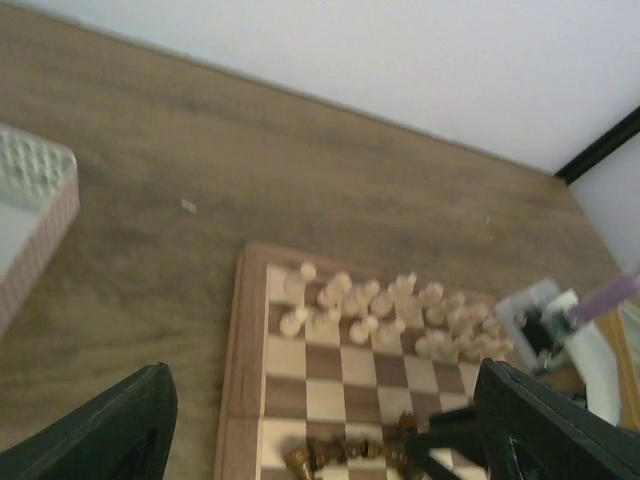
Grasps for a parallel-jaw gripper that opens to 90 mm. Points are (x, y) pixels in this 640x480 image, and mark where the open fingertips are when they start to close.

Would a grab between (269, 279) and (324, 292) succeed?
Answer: No

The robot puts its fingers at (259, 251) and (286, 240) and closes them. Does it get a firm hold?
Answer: No

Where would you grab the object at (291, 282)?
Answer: [[293, 306], [296, 264]]

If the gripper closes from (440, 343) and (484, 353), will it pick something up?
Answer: Yes

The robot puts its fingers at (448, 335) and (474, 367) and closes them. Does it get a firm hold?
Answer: Yes

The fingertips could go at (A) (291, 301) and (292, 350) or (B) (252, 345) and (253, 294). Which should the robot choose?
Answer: A

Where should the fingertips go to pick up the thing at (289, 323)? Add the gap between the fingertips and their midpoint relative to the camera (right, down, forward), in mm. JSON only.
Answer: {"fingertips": [[289, 306], [290, 344]], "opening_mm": 32, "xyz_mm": [-26, 63, 302]}

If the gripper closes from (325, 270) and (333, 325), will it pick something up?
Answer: Yes

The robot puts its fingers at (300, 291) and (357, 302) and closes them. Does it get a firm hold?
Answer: No

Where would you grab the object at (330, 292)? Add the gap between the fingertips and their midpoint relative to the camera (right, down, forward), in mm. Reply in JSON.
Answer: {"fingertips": [[325, 269], [334, 326]], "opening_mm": 53, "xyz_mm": [5, 45, 330]}

